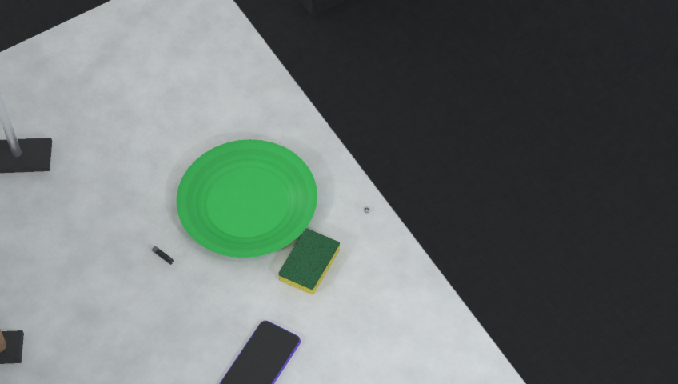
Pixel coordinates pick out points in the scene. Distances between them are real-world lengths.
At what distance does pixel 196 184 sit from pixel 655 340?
1207 millimetres

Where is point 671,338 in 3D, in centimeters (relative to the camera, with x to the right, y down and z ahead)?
(72.9, 32.2, 345.0)

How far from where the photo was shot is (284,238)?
2710mm

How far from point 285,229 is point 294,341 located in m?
0.22

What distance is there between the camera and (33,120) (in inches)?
113.53

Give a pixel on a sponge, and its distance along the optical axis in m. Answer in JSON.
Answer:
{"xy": [309, 261], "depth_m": 2.674}

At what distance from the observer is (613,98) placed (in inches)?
150.11

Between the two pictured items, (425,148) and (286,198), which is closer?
(286,198)

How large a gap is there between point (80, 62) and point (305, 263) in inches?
24.79

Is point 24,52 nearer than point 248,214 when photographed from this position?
No

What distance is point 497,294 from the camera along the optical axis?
3.52 meters

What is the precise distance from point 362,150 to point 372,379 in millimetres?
1242

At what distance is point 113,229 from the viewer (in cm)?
274.9

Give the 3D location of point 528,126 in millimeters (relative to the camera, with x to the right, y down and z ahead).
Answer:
(454, -158, 3775)

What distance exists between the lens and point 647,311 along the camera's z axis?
3489mm

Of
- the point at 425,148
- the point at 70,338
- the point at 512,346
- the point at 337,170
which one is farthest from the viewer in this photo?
the point at 425,148

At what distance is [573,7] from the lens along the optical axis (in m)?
3.97

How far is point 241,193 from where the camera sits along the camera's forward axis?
9.117 ft
